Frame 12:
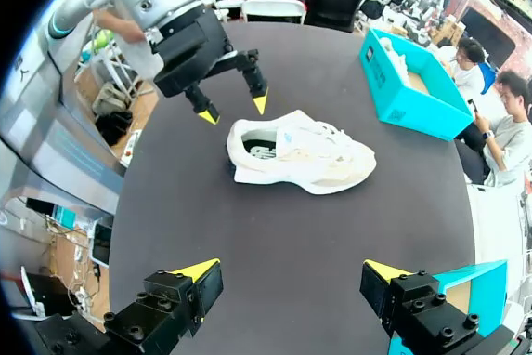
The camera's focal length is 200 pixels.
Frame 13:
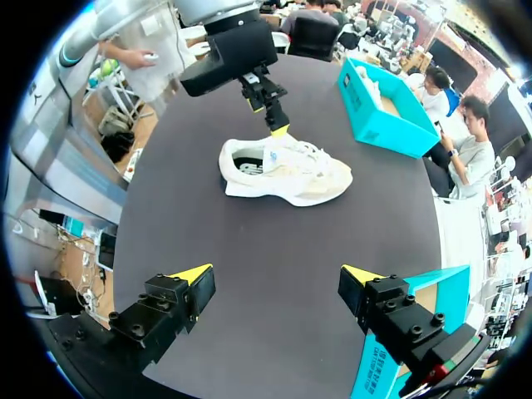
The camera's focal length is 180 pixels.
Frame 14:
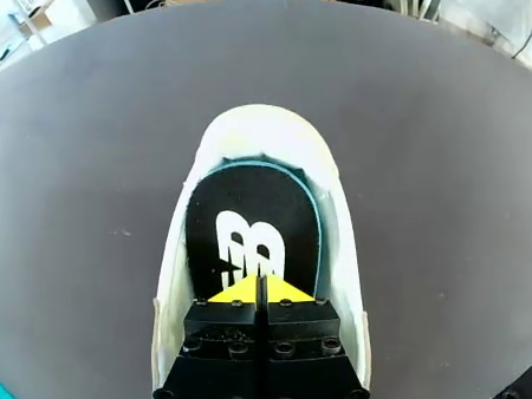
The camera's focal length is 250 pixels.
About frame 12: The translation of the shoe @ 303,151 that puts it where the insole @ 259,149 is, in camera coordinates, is 7.9 cm left, 1.9 cm up and 6.0 cm forward.
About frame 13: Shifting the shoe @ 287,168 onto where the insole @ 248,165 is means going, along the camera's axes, 7.9 cm left, 1.9 cm up and 6.1 cm forward.
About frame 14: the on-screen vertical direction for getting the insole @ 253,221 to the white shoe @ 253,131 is up
